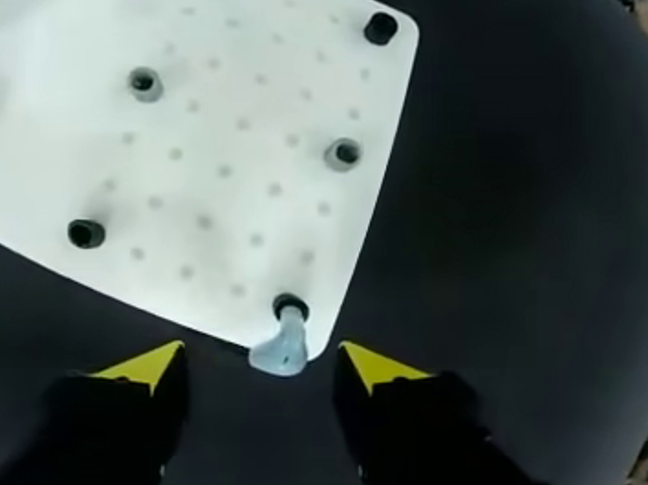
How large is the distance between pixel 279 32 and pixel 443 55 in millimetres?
83

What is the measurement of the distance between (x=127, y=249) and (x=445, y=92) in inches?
6.19

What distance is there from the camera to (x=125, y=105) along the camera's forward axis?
0.428ft

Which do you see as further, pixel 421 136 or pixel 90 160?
pixel 421 136

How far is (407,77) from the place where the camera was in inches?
6.30

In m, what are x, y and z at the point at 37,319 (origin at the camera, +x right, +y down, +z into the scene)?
(-0.118, 0.036, 0.128)

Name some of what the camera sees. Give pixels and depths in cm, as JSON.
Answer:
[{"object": "board", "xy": [249, 112], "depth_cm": 14.3}, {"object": "earbud", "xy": [280, 348], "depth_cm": 11.5}]

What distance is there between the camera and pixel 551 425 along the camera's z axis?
196mm

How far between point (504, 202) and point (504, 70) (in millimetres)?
73

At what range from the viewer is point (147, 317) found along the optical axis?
0.140 m

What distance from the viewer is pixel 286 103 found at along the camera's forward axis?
0.480 feet

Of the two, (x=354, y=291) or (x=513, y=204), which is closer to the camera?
(x=354, y=291)

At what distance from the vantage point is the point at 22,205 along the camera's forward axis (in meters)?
0.121

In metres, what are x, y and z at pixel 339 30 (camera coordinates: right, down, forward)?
(0.009, -0.092, 0.151)

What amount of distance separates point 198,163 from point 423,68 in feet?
0.371

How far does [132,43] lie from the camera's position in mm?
130

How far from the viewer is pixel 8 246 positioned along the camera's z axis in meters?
0.120
